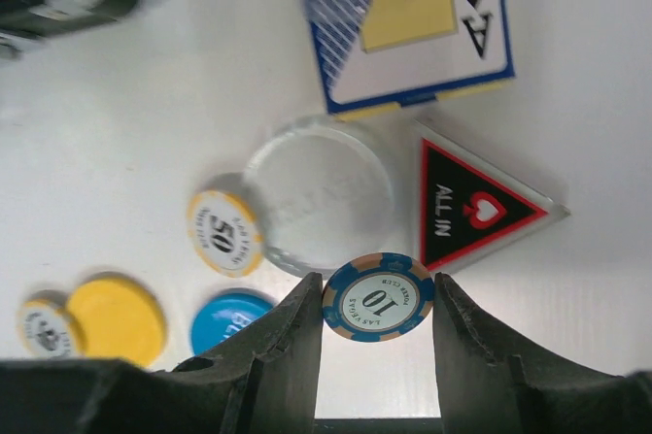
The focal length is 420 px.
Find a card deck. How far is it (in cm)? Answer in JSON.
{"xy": [406, 39], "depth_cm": 13.7}
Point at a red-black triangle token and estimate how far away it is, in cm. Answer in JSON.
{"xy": [469, 203], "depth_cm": 16.4}
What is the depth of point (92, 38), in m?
0.170
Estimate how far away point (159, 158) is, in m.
0.181
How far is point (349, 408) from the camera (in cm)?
20.6
